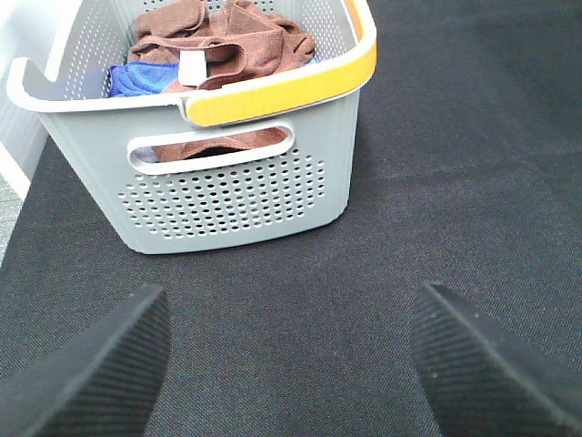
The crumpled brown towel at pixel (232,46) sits 18.4 inches from the camera.
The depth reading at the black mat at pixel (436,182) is 18.9 inches.
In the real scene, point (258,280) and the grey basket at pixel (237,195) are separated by 3.5 inches, point to point.
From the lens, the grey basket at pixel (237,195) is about 14.9 inches away.
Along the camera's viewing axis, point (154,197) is 14.5 inches out.
